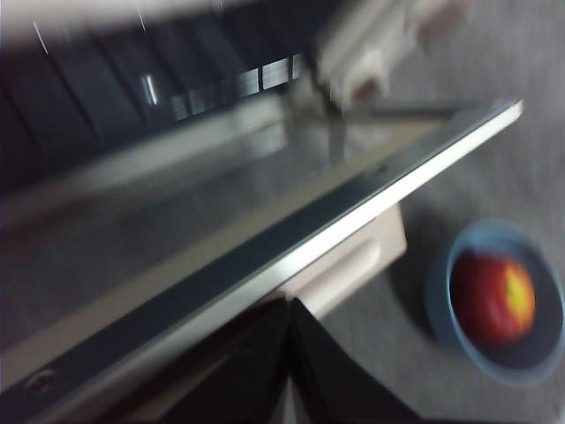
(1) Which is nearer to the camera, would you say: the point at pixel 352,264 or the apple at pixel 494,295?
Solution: point at pixel 352,264
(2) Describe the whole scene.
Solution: A blurry, tilted view shows what looks like an open appliance with a glass panel edged in shiny metal. To the right, a blue bowl holding a round red and yellow item sits on a grey surface. Dark gripper parts show at the bottom.
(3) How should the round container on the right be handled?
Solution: Grip its rim and keep it level
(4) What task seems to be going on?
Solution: Possibly opening or closing an appliance door
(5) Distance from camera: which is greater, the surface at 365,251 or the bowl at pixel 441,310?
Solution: bowl at pixel 441,310
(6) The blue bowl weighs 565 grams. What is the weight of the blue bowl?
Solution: The blue bowl weighs 565 grams.
